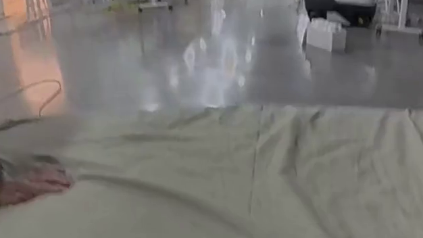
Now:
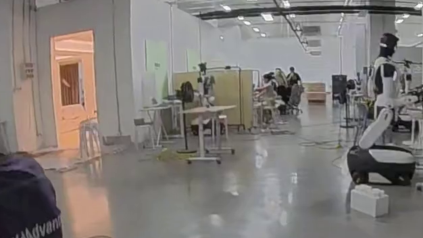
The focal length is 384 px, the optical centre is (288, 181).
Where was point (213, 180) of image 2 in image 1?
[165, 24]
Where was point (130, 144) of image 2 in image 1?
[79, 1]
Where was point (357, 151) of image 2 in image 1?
out of view
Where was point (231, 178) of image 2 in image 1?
[183, 19]
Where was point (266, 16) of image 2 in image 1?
out of view
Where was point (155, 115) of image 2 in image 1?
out of view
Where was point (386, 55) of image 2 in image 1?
out of view
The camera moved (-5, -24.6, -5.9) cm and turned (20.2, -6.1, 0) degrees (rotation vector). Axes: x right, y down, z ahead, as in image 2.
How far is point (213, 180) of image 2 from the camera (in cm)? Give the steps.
Same point in image 1: (165, 24)
Lens distortion: too large to triangulate
Estimated depth ≈ 431.7 cm
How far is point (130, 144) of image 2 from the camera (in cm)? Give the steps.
Same point in image 1: (79, 1)
Lens distortion: too large to triangulate
Estimated depth ≈ 647.2 cm
